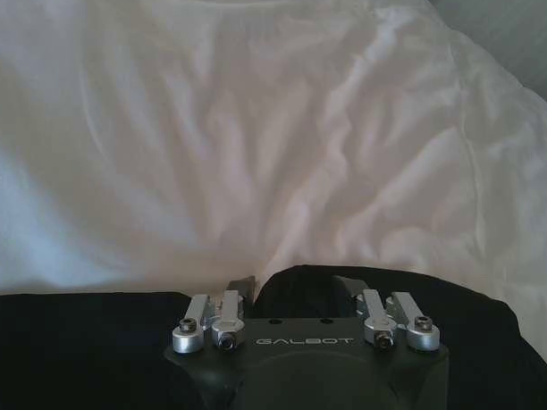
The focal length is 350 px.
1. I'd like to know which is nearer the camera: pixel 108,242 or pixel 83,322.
Pixel 83,322.
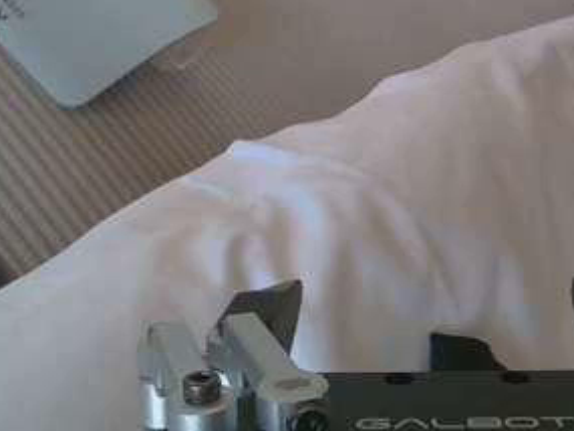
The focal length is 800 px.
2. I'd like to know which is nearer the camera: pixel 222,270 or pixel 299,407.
Pixel 299,407.
